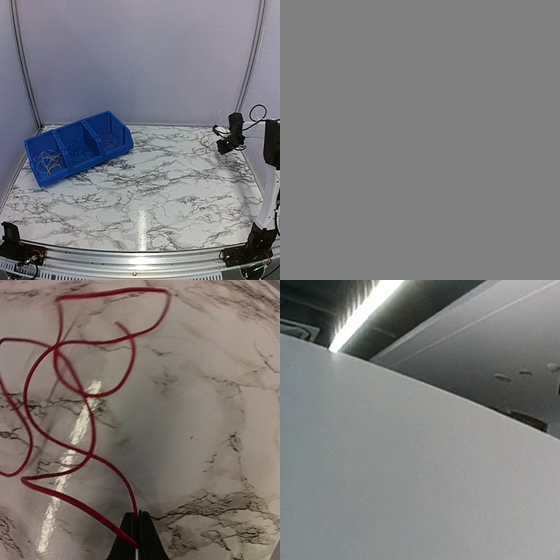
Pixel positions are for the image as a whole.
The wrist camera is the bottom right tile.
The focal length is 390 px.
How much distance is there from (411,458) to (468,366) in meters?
3.23

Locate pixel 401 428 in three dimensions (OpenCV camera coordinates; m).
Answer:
(-0.037, 0.017, 0.751)

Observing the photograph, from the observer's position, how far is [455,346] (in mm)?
3490

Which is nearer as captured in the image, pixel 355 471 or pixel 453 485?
pixel 355 471

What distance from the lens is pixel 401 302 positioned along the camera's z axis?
364.4 cm

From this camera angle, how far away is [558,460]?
35.90 inches

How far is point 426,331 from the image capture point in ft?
11.12

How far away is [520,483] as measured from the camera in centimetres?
86.2

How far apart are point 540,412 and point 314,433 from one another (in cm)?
427.2

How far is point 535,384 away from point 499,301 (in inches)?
58.15

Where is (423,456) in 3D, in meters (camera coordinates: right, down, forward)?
(0.008, 0.071, 0.768)

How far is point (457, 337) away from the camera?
10.827ft

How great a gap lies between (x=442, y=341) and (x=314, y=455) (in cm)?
297.1

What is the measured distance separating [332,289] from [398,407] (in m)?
3.58

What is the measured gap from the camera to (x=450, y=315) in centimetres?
294.6

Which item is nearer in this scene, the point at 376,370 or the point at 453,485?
the point at 376,370

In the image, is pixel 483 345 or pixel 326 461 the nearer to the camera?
pixel 326 461

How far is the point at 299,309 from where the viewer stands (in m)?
4.30

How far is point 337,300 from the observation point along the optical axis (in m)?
4.15

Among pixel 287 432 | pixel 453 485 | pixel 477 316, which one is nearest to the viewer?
pixel 287 432

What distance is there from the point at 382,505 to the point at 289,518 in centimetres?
17.7

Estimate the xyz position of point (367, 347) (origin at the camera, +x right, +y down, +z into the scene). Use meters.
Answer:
(-0.604, -0.852, 4.517)

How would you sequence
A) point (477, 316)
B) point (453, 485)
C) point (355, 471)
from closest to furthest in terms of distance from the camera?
point (355, 471) → point (453, 485) → point (477, 316)
